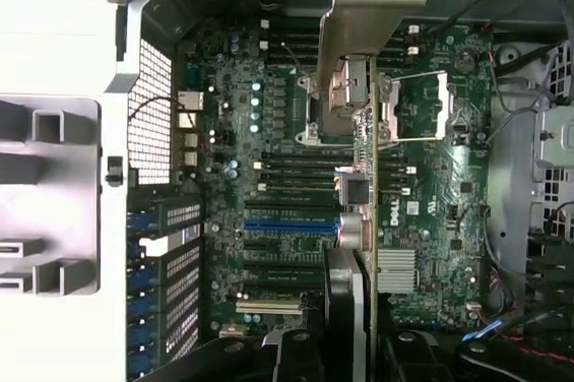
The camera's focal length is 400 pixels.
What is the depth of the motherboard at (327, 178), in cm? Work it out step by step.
True size ≈ 30.3 cm
Opposite edges: (184, 178), (486, 178)
Size in pixels = 486 - 184 = 302 px
Distance = focal length × true size / size in pixels = 400 × 30.3 / 302 = 40.1 cm
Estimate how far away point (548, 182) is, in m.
0.407
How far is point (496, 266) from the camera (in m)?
0.411
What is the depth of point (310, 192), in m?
0.403
